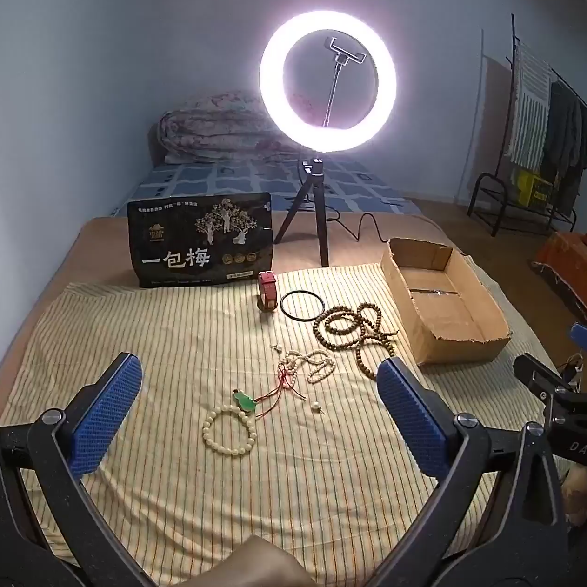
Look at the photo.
Say the depth of the box seen at (453, 321).
Options: 40.1cm | 127.8cm | 71.6cm
Answer: 40.1cm
For a two-finger grasp, how wide is the black snack bag?
Options: 59.0cm | 29.2cm | 14.4cm
Answer: 14.4cm
How far is it from the tripod seen at (313, 184) over to the box seen at (453, 321)?
Options: 226.3cm | 121.6cm | 65.3cm | 35.1cm
Answer: 35.1cm
Compute the depth of the black snack bag in camera coordinates.
Options: 30.0cm | 44.5cm
Answer: 44.5cm
Camera-wise, the tripod or the striped cloth seen at (331, 487), which is closer?
Options: the tripod | the striped cloth
Answer: the striped cloth
Calculate the distance from the striped cloth seen at (331, 487) to the black snack bag seen at (181, 239).
Options: 40.0cm | 73.6cm
Answer: 40.0cm
What size is the black snack bag along its longest edge?
Options: 11.3cm | 23.3cm
Answer: 23.3cm
